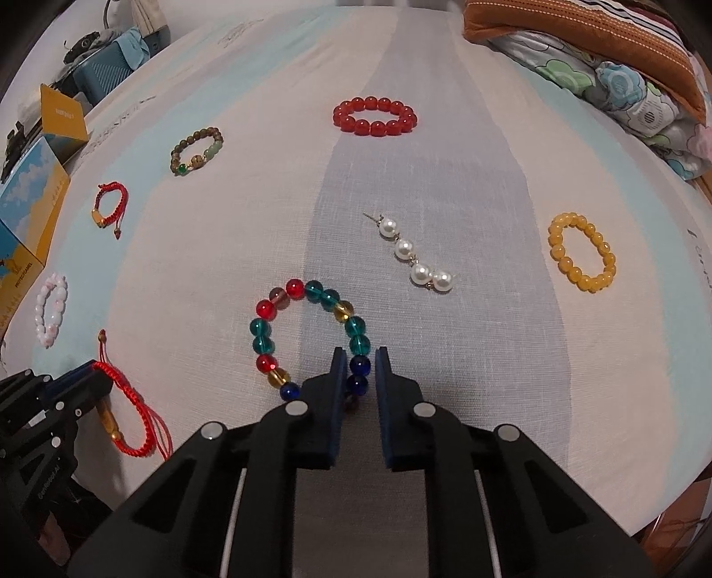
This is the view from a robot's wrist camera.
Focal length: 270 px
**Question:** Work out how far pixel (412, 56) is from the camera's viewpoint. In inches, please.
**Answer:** 13 inches.

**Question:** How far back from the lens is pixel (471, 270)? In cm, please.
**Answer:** 14 centimeters.

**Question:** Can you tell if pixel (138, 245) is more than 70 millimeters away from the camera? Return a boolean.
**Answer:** True

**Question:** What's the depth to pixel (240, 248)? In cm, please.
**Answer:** 15 centimeters.

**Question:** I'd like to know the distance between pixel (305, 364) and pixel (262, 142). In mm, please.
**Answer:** 185 millimeters.

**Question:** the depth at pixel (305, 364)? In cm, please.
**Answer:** 12 centimeters.

